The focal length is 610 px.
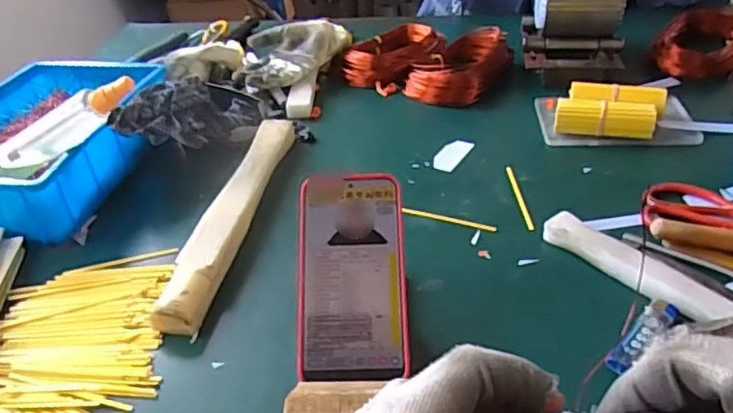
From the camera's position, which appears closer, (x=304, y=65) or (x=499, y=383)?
(x=499, y=383)

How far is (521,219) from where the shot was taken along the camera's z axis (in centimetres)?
61.7

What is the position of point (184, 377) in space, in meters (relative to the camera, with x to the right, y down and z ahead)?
(-0.144, 0.136, 0.481)

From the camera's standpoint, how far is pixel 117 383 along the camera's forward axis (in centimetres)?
47.4

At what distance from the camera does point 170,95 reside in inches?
27.75

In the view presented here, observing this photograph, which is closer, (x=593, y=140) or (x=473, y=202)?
(x=473, y=202)

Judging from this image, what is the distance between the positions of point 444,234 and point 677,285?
0.691ft

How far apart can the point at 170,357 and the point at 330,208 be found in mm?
181

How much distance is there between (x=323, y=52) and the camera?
2.950 feet

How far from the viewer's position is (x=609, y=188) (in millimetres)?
643

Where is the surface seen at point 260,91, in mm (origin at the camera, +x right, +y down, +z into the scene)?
(-154, -167, 882)

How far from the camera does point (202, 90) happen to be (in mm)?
769

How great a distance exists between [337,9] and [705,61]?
199.9cm

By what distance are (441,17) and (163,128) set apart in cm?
63.6

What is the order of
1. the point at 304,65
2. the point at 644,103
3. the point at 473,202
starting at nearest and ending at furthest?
the point at 473,202
the point at 644,103
the point at 304,65

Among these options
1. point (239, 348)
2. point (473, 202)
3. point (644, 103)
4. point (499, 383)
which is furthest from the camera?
point (644, 103)

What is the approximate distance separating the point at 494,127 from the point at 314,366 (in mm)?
444

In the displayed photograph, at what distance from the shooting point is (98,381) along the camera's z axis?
18.68 inches

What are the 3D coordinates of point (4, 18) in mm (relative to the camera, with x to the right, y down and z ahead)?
(-857, -446, 1433)

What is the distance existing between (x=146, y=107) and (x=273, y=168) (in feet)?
0.53

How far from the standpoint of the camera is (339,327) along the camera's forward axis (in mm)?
451

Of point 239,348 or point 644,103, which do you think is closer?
point 239,348

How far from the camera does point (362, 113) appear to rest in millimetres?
831
